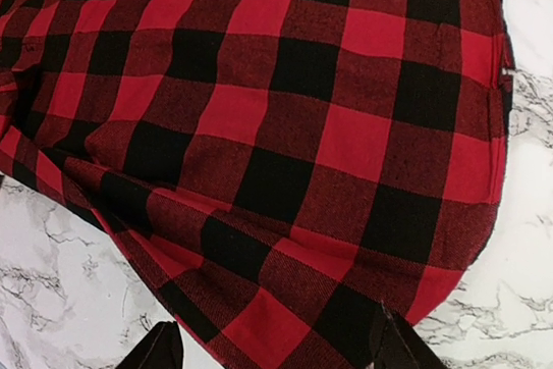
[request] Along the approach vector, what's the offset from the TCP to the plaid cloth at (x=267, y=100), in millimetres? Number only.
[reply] 150
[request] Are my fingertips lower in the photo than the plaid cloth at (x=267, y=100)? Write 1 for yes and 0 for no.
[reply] 1
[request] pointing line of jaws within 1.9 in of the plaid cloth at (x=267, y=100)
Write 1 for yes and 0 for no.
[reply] 1
